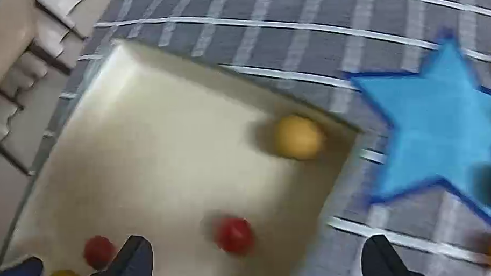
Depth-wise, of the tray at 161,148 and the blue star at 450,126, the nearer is the blue star.
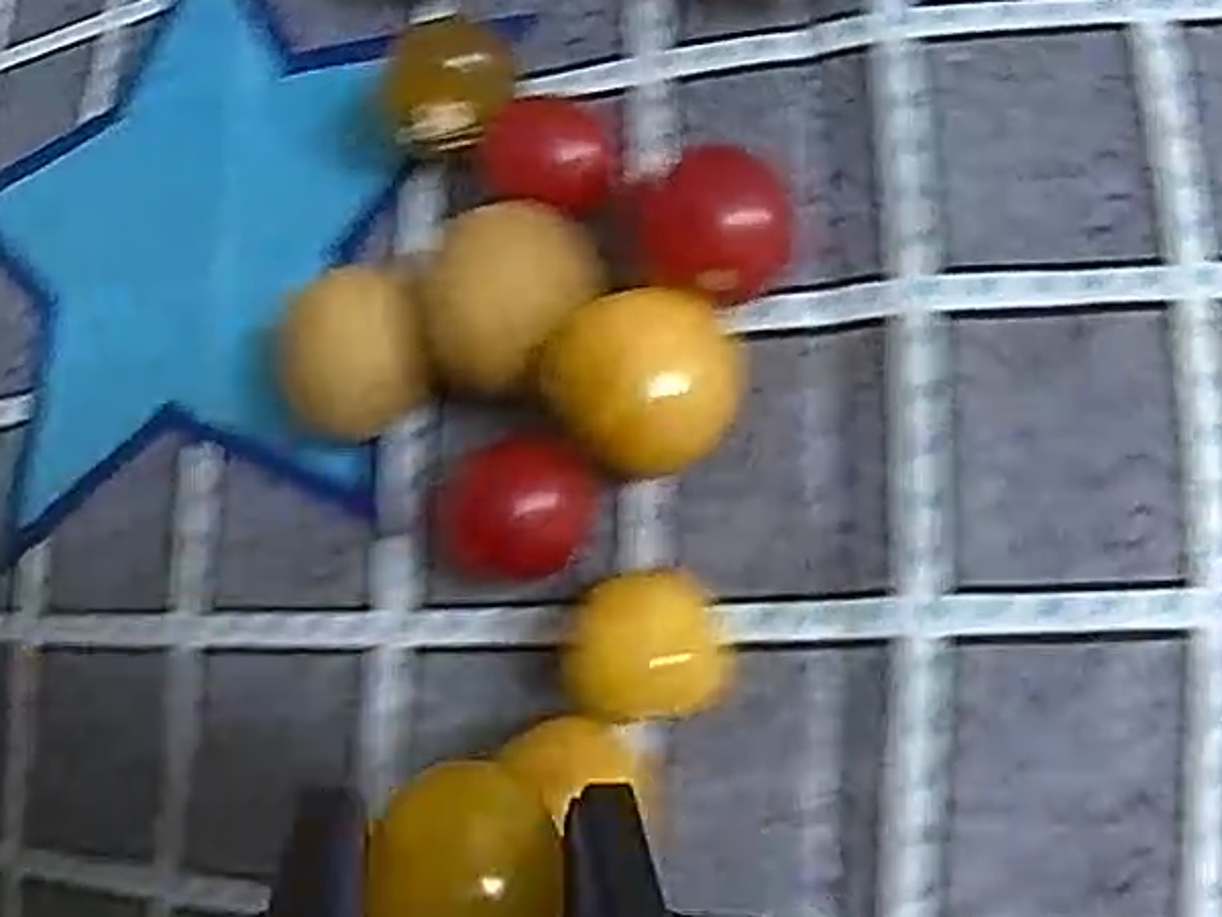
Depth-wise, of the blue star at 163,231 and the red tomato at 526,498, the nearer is the red tomato.
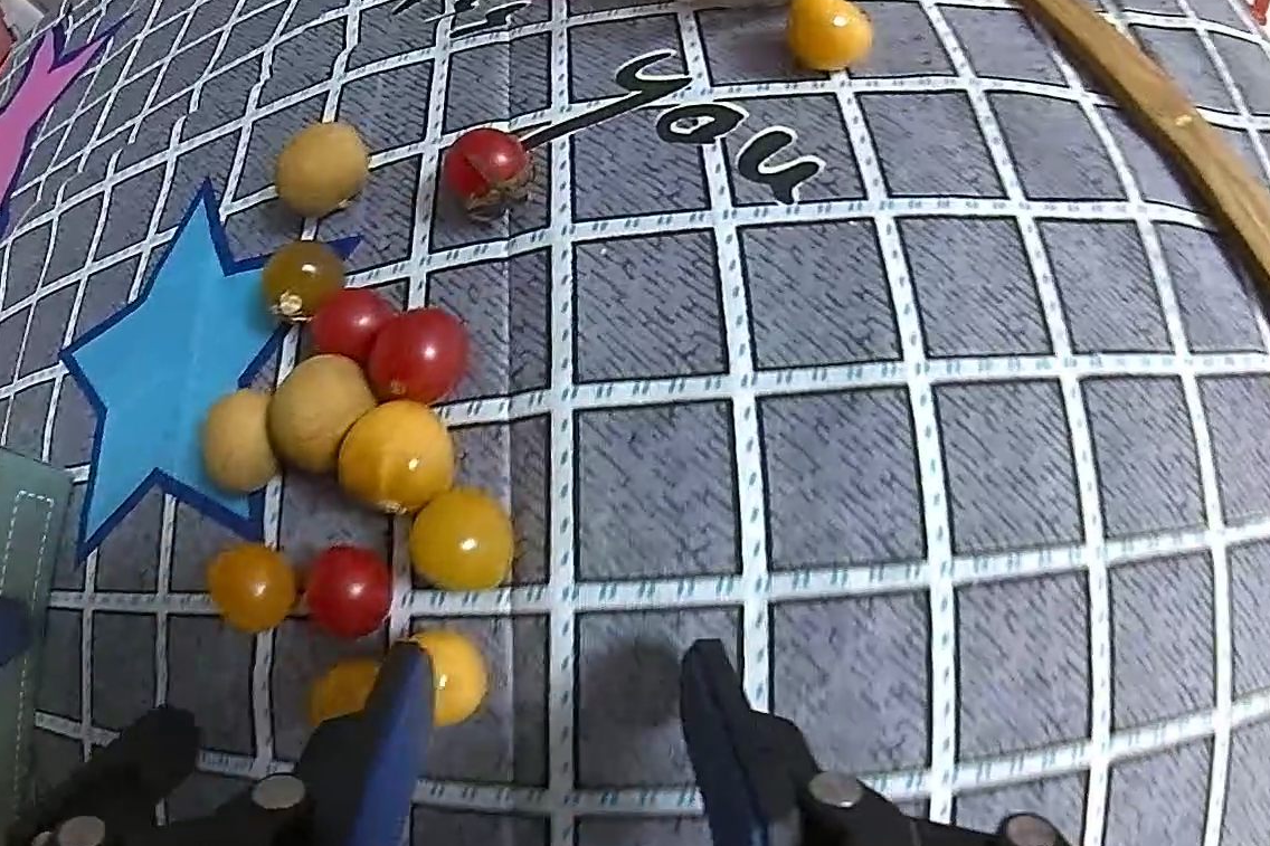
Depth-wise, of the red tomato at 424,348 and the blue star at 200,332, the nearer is the red tomato.
